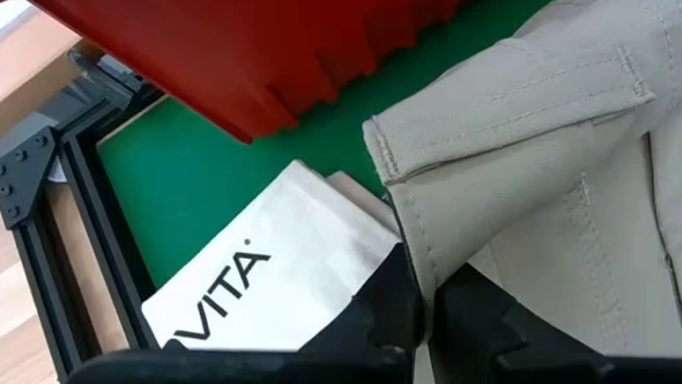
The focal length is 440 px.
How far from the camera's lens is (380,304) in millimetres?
72

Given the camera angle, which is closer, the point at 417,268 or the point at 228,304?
the point at 417,268

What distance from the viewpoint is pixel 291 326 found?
0.860 feet

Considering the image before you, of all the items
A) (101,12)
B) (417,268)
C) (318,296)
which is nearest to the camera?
(417,268)

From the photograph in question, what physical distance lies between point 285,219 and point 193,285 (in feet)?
0.231

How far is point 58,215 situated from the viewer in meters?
0.347

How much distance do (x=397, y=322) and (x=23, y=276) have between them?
1.266 feet

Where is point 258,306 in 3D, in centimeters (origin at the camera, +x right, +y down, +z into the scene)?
(-4.9, 6.9, 26.9)

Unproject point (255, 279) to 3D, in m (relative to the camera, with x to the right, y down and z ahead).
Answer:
(-0.052, 0.054, 0.273)

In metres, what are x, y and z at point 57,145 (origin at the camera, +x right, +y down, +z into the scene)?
(-0.219, -0.036, 0.349)

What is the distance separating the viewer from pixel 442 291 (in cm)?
8.0

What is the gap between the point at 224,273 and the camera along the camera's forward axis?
27.7 cm

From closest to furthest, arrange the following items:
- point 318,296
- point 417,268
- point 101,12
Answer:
point 417,268 → point 101,12 → point 318,296

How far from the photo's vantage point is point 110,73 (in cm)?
35.4

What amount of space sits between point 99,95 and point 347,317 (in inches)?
14.07

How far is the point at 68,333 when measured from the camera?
0.999ft

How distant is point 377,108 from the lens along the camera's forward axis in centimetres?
30.2

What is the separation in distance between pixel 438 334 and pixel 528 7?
11.02 inches

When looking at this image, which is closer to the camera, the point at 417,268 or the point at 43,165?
the point at 417,268

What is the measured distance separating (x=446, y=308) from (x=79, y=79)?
399mm

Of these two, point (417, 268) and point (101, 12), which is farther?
point (101, 12)

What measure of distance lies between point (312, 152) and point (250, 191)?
0.052 metres

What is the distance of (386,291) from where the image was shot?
0.251 feet
